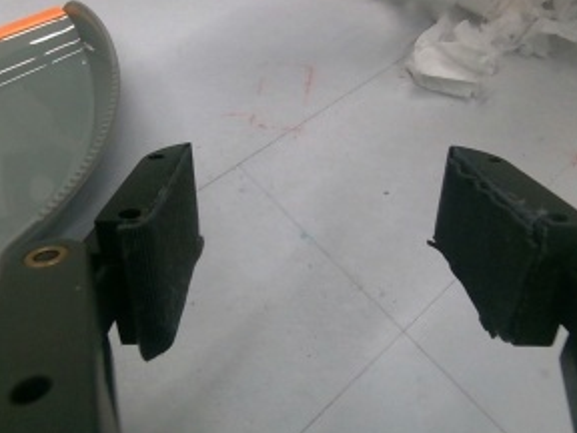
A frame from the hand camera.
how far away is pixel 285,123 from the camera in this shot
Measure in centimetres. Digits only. 19.7
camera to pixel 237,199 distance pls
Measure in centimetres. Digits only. 17.6
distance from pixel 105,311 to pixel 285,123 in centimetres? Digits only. 13.8
